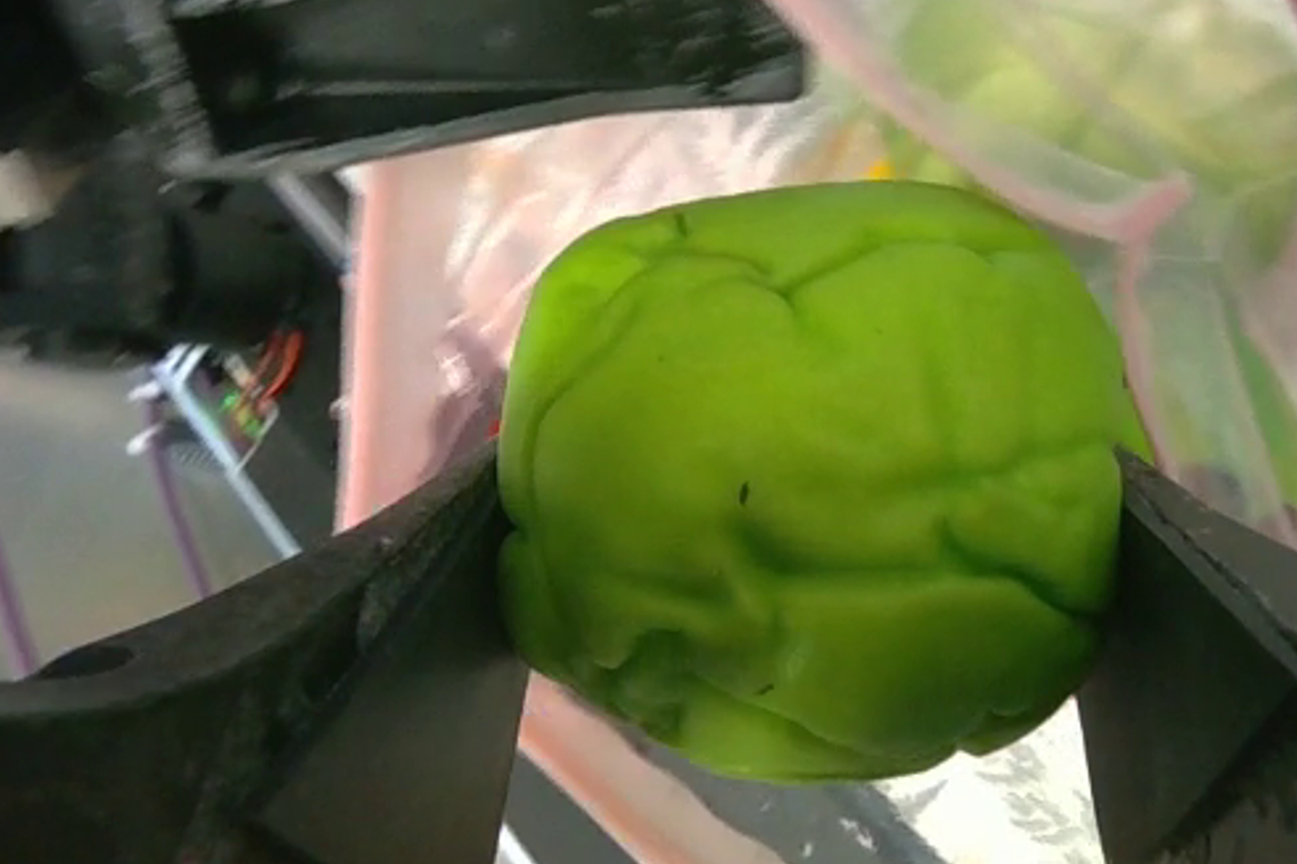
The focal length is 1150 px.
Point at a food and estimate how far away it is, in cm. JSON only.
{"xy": [814, 424], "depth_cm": 9.9}
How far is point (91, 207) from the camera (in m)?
0.427
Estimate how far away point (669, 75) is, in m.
0.154
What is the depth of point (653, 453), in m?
0.100
